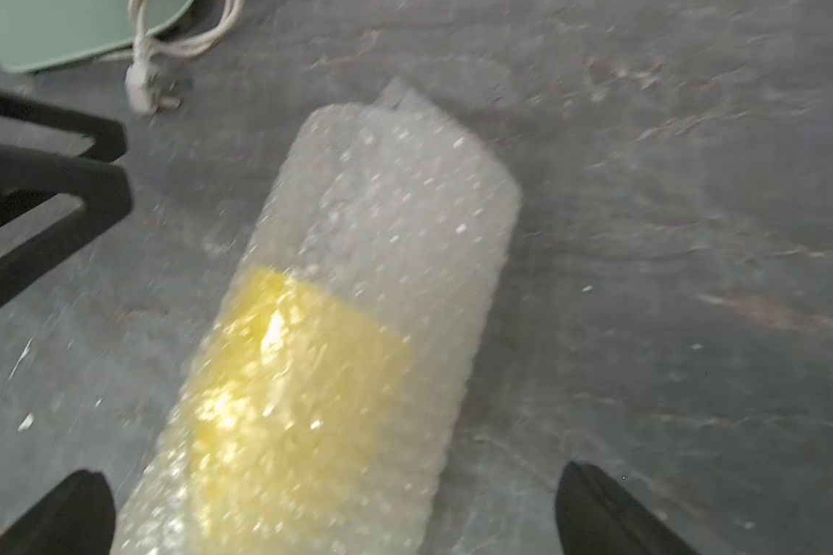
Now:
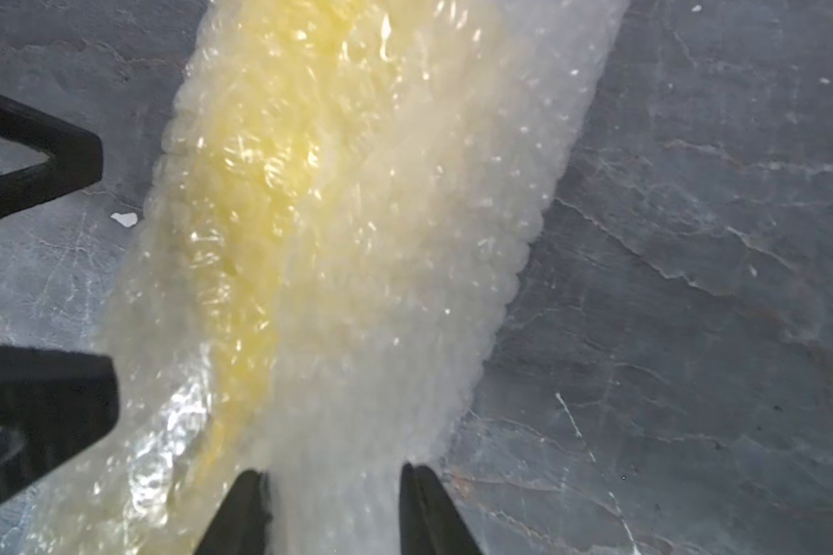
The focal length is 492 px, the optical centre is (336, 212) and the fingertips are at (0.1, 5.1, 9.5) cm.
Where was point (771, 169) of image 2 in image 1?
[663, 420]
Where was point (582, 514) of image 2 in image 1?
out of view
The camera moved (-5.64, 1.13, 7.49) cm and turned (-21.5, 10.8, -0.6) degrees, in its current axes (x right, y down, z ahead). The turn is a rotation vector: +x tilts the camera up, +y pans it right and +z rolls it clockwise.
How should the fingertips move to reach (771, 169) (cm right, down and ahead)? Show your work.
Same point in image 1: (663, 420)
Lens distortion: small
With the camera's turn undone = (663, 420) rotated by (21.5, -10.8, 0.6) degrees = (523, 217)
Disparity in x = 523 - 771 = -248 px
Pixels from centre = 523 - 336 = 187 px
Depth = (focal length · move right - pixels from centre · move ahead) / disparity = (492 · (-5.64) - 187 · 7.49) / (-248) = (-2774.88 - 1400.63) / (-248) = -4175.51 / (-248) = 16.8 cm
Right of the camera = (x - centre x) · depth / focal length = (771 - 336) · 16.8 / 492 = 14.9 cm
Down from the camera = (y - centre y) · depth / focal length = (169 - 212) · 16.8 / 492 = -1.5 cm
Offset = (right, down, depth) - fingertips = (14.9, -1.5, 16.8) - (0.1, 5.1, 9.5) = (14.8, -6.6, 7.3) cm
Would closing now pinch that exact spot? no
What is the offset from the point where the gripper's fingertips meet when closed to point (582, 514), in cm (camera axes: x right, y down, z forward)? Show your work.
Same point in image 1: out of view, so can't triangulate
Depth by eye ≈ 17.0 cm
Right of the camera ≈ 8.5 cm
Down from the camera ≈ 9.8 cm
Offset = (right, down, depth) - fingertips = (8.5, 9.8, 17.0) - (0.1, 5.1, 9.5) = (8.4, 4.7, 7.5) cm
Would closing now pinch that exact spot? no
